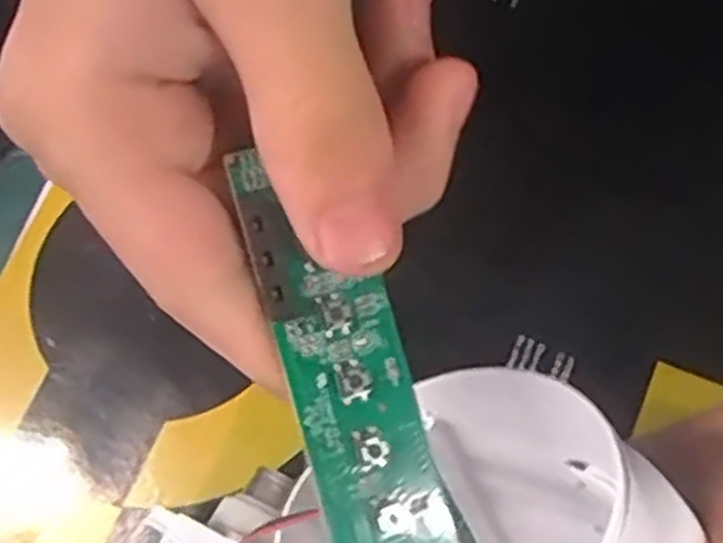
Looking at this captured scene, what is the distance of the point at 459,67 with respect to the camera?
0.154 meters

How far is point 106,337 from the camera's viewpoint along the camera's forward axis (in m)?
0.295

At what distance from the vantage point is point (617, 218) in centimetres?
32.1

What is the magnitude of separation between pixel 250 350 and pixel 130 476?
6.40 inches

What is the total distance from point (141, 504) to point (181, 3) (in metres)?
0.194

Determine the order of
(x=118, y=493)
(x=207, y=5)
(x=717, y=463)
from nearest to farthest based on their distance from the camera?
(x=207, y=5) < (x=717, y=463) < (x=118, y=493)

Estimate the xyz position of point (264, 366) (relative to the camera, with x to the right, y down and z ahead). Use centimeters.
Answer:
(-1.6, 1.6, 14.4)

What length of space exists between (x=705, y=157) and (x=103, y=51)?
25.1cm

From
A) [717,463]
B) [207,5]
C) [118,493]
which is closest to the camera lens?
[207,5]

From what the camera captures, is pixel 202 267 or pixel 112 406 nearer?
pixel 202 267

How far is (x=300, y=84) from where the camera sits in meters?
0.132

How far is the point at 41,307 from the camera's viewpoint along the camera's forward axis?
0.301 m

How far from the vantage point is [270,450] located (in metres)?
0.284

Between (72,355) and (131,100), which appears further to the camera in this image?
(72,355)

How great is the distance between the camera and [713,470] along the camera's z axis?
0.675 ft

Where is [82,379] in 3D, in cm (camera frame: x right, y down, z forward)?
(-9.4, 3.6, 29.2)

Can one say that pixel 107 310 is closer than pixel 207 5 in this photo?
No

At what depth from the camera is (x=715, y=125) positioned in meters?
0.313

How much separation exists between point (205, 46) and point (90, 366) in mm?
180

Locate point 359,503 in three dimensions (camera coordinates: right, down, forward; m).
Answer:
(0.000, 0.039, 0.145)

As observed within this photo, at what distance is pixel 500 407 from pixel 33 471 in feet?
0.536

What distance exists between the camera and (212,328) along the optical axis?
0.142 metres

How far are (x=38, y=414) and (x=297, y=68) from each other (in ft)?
0.659
